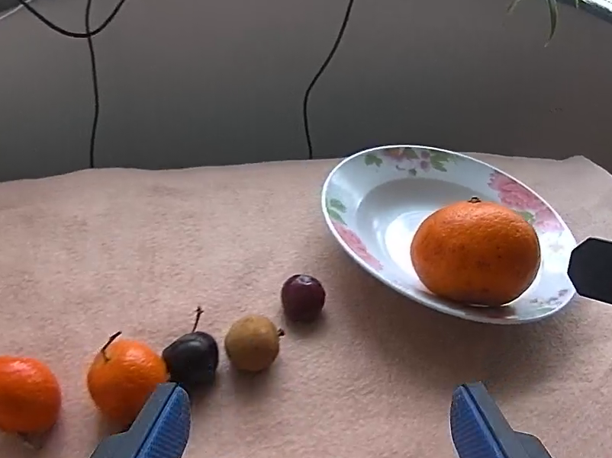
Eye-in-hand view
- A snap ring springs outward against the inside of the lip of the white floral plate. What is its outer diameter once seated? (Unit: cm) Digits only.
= 16.1
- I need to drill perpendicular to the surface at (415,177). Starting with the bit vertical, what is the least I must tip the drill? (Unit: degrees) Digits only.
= 32
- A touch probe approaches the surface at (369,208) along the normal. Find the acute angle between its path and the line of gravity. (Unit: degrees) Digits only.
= 33
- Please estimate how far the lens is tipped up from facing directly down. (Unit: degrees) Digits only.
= 53
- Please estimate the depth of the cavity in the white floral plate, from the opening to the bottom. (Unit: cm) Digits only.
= 2.7
